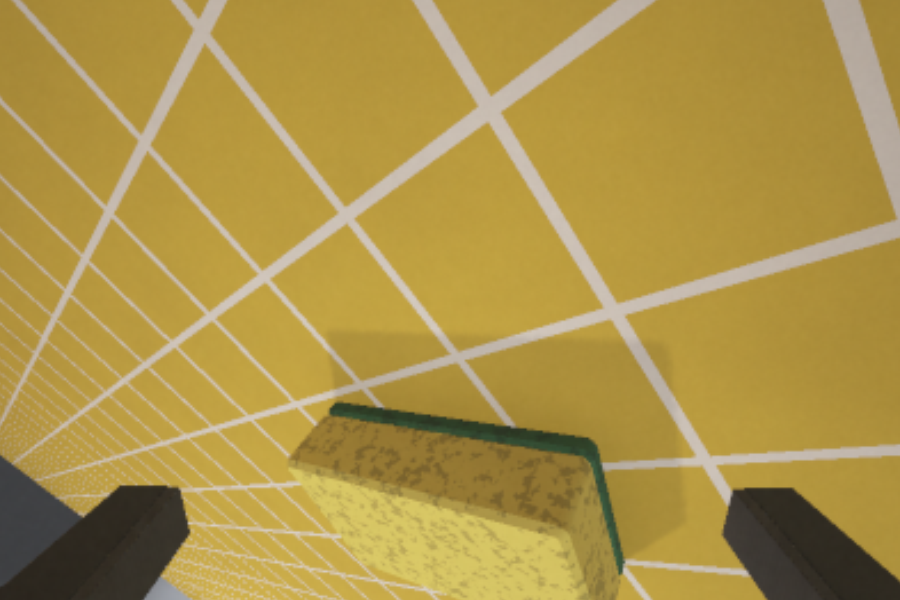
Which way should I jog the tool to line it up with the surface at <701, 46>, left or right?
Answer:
Right
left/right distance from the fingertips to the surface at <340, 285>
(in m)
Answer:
Left by 0.034 metres
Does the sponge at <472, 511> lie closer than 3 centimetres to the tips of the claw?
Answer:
No
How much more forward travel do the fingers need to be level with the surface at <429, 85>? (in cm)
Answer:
~3.3 centimetres
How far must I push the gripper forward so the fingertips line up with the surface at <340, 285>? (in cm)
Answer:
~6.9 centimetres
